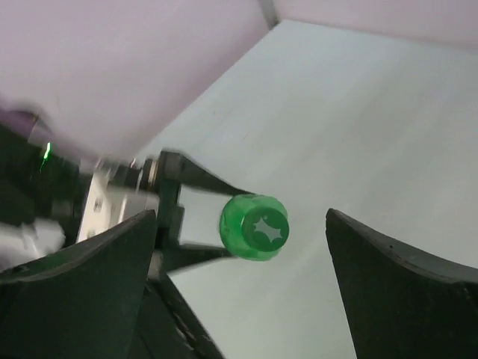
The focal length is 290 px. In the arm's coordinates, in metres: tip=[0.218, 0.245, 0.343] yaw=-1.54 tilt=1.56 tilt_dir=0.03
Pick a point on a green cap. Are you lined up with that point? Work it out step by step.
Green cap: at (254, 226)
Spot straight below the gripper: (340, 334)
Gap right in the image ≈ -0.009 m
Gap up in the image ≈ 0.018 m
Image right, in the arm's axes = (cos(yaw), sin(yaw)) = (cos(-1.54), sin(-1.54)) = (0.031, -1.000)
Image up, in the arm's axes = (-sin(yaw), cos(yaw)) = (1.000, 0.031)
Move = gap right × image right + gap up × image up = -0.009 × (0.031, -1.000) + 0.018 × (1.000, 0.031) = (0.018, 0.010) m
Target = tip + move = (0.218, 0.245) + (0.018, 0.010) = (0.236, 0.255) m
Distance to move = √(0.018² + 0.010²) = 0.021 m
Lined up (within 0.02 m)? 0.021 ≥ 0.02, so no
